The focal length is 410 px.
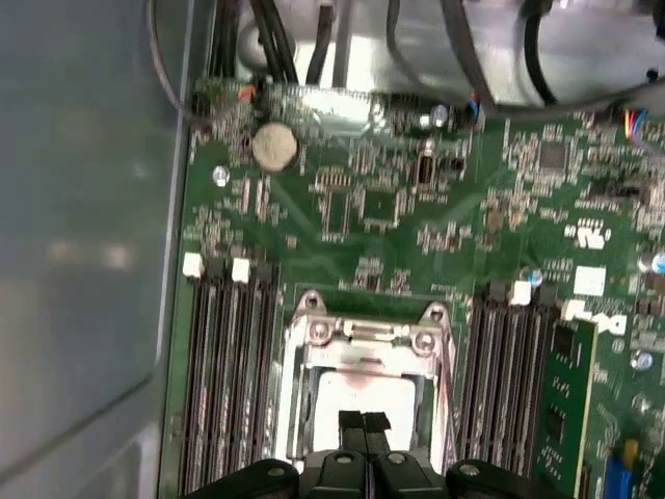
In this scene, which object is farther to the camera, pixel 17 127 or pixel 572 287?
pixel 572 287

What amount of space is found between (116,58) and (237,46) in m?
0.08

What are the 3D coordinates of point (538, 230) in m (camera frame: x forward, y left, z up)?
(0.182, -0.092, 0.011)

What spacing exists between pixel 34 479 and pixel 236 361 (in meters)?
0.08

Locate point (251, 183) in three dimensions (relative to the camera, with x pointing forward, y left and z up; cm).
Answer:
(18.6, 3.6, 3.2)

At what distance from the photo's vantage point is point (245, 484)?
90 mm

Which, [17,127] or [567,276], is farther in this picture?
[567,276]

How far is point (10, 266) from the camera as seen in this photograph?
9.7cm

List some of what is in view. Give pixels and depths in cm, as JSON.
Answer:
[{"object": "case wall", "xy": [83, 260], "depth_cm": 12.4}, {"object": "green card", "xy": [567, 406], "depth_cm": 16.0}, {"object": "cpu cover", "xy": [370, 336], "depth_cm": 17.9}, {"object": "coin battery", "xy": [274, 147], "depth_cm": 18.0}]

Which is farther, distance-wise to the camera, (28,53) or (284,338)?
(284,338)

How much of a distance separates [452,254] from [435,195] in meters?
0.03

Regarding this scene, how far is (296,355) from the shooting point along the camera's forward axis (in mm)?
184

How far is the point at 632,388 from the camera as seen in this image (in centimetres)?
18.2

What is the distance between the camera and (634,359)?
0.18 m

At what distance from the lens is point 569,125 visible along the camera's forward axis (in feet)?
0.59

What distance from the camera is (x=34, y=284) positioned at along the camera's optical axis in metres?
0.10

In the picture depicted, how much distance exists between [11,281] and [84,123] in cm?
5.0

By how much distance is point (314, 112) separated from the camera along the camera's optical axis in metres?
0.18
